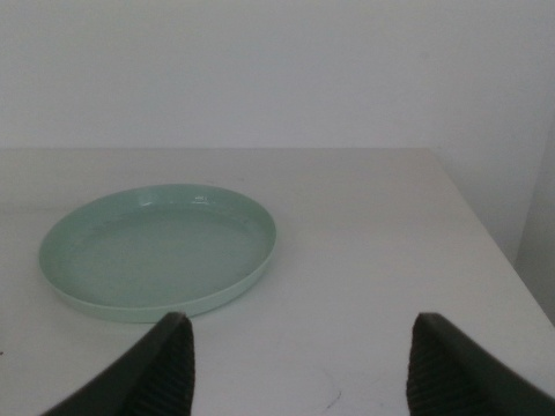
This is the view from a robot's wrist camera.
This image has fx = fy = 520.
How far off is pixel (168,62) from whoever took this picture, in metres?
0.596

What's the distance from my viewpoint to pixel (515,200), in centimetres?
68.5

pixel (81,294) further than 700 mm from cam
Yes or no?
no

